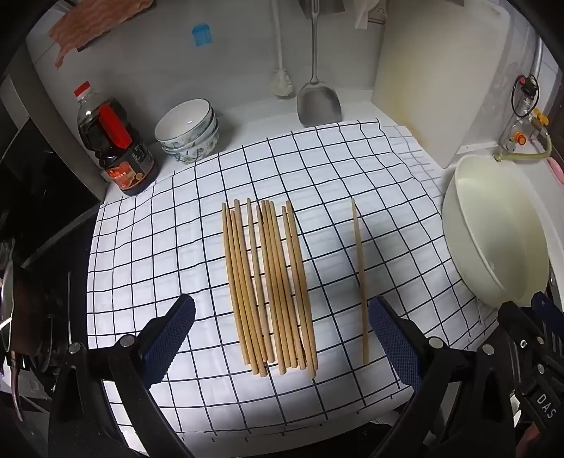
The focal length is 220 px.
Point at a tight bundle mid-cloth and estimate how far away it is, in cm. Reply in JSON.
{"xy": [296, 350], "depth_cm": 23.0}
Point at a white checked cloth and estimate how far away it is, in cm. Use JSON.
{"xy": [157, 243], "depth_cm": 31.1}
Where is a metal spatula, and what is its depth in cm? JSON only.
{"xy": [318, 100], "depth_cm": 35.3}
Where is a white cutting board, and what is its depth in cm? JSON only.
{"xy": [435, 91], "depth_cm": 26.7}
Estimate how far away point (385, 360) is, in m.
0.210
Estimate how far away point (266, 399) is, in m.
0.201
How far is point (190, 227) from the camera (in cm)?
32.1
